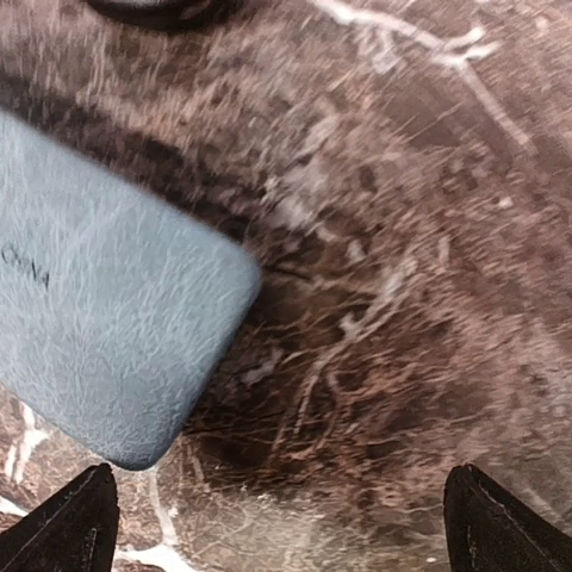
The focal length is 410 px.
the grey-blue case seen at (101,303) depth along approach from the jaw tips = 1.9 centimeters
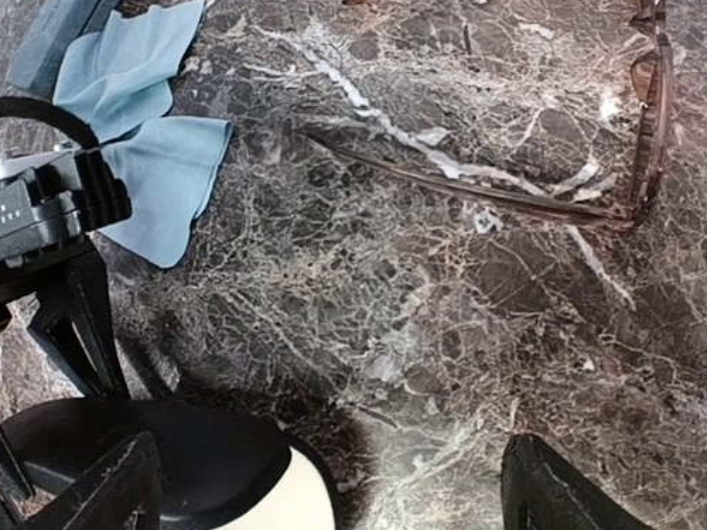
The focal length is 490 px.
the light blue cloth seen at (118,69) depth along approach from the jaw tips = 24.6 centimeters
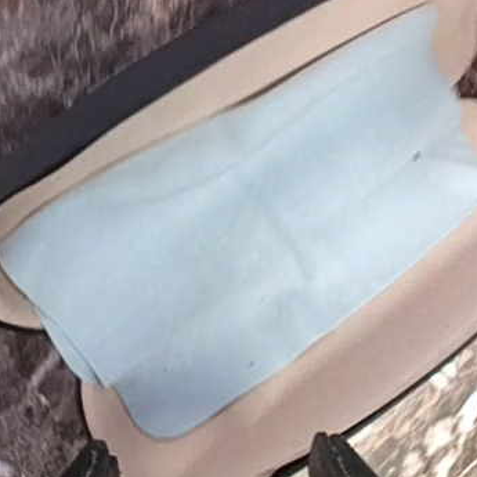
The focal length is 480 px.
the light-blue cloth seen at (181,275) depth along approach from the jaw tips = 3.5 centimeters
